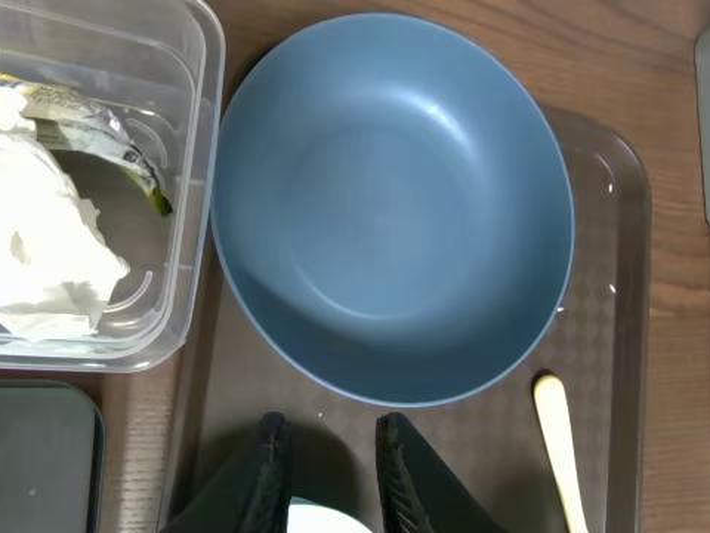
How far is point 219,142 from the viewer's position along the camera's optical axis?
22.2cm

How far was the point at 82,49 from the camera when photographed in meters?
0.226

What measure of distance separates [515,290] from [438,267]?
1.84 inches

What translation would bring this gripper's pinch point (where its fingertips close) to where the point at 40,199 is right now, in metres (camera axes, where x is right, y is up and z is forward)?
(-0.120, 0.061, 0.089)

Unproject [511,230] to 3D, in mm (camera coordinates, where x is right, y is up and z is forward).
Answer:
(95, 22, 298)

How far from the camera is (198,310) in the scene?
0.251 meters

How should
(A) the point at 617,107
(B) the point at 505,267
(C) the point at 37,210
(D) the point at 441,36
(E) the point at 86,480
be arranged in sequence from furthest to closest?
(A) the point at 617,107 → (B) the point at 505,267 → (D) the point at 441,36 → (E) the point at 86,480 → (C) the point at 37,210

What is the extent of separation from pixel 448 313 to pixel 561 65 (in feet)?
0.682

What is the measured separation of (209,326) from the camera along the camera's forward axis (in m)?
0.252

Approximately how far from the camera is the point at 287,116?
0.863 ft

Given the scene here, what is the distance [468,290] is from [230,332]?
145mm

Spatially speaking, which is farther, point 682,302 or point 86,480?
point 682,302

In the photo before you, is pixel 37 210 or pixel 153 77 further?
pixel 153 77

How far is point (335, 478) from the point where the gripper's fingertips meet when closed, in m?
0.192

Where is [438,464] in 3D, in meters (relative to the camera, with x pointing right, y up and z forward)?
(0.012, -0.029, 0.072)

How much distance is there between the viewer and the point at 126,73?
0.240 m

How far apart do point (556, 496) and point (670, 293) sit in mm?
176

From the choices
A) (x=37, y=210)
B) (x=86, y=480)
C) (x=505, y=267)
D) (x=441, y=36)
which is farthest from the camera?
(x=505, y=267)

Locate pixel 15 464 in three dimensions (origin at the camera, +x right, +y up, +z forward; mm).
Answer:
(-160, -93, 216)

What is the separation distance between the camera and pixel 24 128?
0.623ft

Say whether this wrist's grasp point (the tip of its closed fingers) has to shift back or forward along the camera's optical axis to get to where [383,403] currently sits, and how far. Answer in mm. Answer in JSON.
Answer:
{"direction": "forward", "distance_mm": 130}

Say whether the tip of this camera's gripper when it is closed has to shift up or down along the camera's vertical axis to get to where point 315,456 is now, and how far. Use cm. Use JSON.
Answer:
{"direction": "down", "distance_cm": 7.1}

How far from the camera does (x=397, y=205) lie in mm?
294

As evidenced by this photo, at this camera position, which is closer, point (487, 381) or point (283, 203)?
point (487, 381)

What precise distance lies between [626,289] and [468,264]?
0.437 ft

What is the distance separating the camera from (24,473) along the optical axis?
0.217m

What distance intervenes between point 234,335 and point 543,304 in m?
0.171
